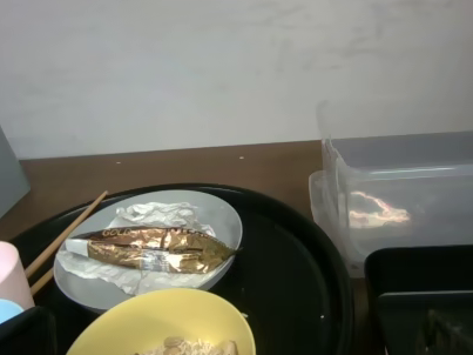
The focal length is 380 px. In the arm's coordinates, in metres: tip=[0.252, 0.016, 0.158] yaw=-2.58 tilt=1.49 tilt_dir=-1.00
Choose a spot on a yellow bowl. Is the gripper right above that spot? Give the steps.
Yellow bowl: pixel (186, 313)
Going straight down, the gripper lands: below the picture
Offset right in the picture ~ -0.051 m
Offset up in the picture ~ 0.131 m
Picture right, in the arm's axes = (cos(yaw), sin(yaw)) = (cos(-2.58), sin(-2.58)) = (-0.846, -0.533)
Picture up, in the arm's axes = (-sin(yaw), cos(yaw)) = (0.533, -0.846)
Move = offset right * picture right + offset up * picture up = -0.051 * (-0.846, -0.533) + 0.131 * (0.533, -0.846) = (0.113, -0.084) m
Goal = tip + move = (0.252, 0.016) + (0.113, -0.084) = (0.365, -0.068) m
Length of the move = sqrt(0.113**2 + (-0.084)**2) = 0.141 m
Lined up (within 0.02 m)? 0.141 >= 0.02, so no
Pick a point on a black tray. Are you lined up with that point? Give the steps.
Black tray: pixel (285, 285)
Going straight down, the gripper lands: below the picture
Offset right in the picture ~ 0.026 m
Offset up in the picture ~ 0.187 m
Picture right, in the arm's axes = (cos(yaw), sin(yaw)) = (cos(-2.58), sin(-2.58)) = (-0.846, -0.533)
Picture up, in the arm's axes = (-sin(yaw), cos(yaw)) = (0.533, -0.846)
Move = offset right * picture right + offset up * picture up = 0.026 * (-0.846, -0.533) + 0.187 * (0.533, -0.846) = (0.078, -0.172) m
Goal = tip + move = (0.252, 0.016) + (0.078, -0.172) = (0.330, -0.156) m
Length of the move = sqrt(0.078**2 + (-0.172)**2) = 0.189 m
Lined up (within 0.02 m)? 0.189 >= 0.02, so no
